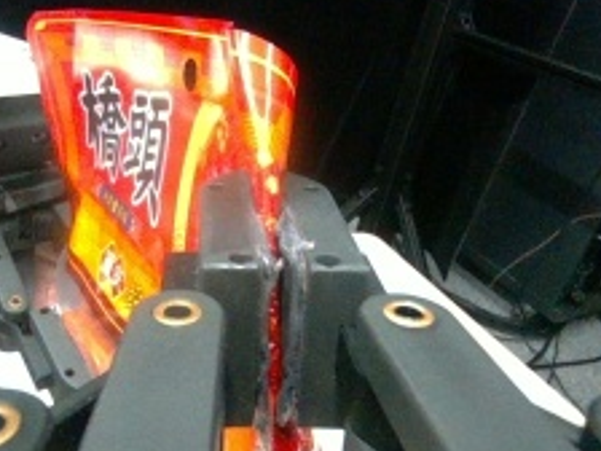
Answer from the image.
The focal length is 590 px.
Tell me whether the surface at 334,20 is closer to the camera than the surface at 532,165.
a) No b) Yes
b

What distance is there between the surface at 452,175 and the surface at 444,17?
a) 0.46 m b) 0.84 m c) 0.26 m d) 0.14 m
a

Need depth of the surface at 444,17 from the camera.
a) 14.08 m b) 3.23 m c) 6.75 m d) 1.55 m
d

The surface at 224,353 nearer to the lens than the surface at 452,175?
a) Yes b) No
a

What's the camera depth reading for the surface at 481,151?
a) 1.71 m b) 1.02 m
a

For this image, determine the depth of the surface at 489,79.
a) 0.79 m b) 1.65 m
b

